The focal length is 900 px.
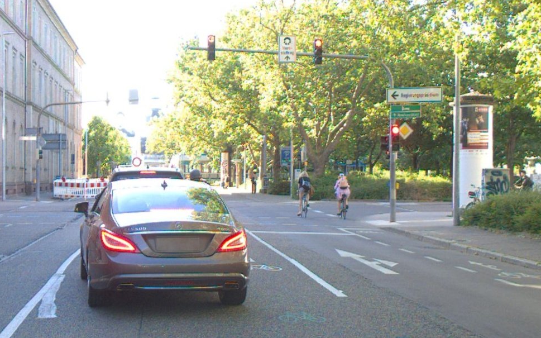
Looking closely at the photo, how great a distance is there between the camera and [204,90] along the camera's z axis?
74.8m

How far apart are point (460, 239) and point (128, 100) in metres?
32.4

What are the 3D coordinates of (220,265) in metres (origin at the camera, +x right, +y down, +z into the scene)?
(-0.53, 0.98, 9.64)

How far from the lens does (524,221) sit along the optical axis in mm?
22707

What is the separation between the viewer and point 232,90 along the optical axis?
2792 inches

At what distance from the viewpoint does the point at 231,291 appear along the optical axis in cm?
1031

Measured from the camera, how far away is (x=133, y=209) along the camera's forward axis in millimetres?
9878

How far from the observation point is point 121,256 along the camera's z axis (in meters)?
9.45

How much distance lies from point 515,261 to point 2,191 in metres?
37.2

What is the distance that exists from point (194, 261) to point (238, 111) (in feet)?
209

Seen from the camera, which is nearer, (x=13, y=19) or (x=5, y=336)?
(x=5, y=336)

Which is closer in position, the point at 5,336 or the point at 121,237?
the point at 5,336

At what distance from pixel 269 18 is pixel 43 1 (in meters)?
19.6

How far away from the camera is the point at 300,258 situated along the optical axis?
1682cm

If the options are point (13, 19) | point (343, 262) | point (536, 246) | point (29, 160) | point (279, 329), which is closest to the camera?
point (279, 329)

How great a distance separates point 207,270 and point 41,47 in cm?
5863

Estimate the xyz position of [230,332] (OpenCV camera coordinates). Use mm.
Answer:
(-390, 1517, 8809)

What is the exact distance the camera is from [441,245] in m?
22.1

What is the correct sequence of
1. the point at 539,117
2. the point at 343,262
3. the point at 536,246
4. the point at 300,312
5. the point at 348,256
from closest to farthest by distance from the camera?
the point at 300,312 → the point at 343,262 → the point at 348,256 → the point at 536,246 → the point at 539,117

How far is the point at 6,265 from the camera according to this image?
15077 mm

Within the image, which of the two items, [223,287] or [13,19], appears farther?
[13,19]

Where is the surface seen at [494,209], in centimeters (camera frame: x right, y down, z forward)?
(595, 103, 2481)

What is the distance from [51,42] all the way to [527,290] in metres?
63.2
